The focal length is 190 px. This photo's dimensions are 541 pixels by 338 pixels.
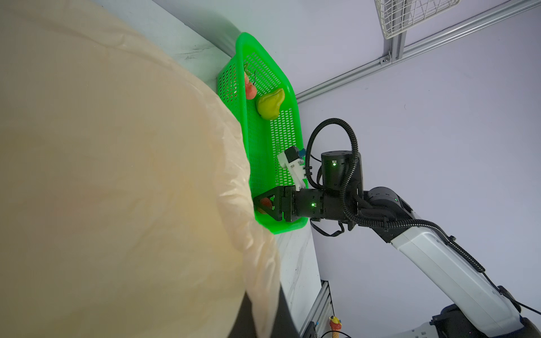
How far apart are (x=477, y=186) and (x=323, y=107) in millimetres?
530

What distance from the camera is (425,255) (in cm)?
29.4

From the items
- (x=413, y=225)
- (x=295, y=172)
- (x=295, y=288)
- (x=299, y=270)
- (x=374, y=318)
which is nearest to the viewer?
(x=413, y=225)

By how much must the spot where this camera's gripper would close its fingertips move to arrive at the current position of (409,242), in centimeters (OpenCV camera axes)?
(22.9, 6.1, 20.7)

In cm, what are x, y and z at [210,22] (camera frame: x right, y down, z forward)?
(-11.8, -29.0, 40.8)

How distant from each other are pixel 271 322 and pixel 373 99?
2.594 feet

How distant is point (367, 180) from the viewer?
0.703 metres

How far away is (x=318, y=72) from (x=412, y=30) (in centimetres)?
27.6

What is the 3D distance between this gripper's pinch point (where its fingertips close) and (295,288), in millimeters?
546

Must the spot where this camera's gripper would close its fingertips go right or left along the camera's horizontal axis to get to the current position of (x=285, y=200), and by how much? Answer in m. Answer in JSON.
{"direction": "right", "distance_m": 0.039}

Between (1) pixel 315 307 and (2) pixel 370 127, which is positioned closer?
(1) pixel 315 307

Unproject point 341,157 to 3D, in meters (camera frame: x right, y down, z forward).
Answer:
(0.134, -0.016, 0.337)

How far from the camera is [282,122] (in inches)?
22.06

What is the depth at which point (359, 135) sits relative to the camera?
71.6 centimetres

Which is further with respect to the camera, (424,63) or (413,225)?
(424,63)

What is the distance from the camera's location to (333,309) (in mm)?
769

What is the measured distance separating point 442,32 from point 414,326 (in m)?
0.880

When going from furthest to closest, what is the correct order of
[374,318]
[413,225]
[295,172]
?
[374,318]
[295,172]
[413,225]

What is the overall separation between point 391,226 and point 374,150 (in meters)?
0.462

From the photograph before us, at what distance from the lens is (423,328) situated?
0.368 meters

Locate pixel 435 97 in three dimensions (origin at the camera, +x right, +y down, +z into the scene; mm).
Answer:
(541, -207, 605)

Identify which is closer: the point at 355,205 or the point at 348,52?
the point at 355,205

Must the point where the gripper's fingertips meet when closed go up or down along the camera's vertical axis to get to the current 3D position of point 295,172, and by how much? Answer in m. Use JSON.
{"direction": "up", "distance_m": 0.039}

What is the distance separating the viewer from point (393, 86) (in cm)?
66.1

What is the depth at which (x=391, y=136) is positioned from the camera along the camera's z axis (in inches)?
26.22

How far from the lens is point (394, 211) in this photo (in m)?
0.305

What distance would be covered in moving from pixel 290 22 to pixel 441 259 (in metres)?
0.521
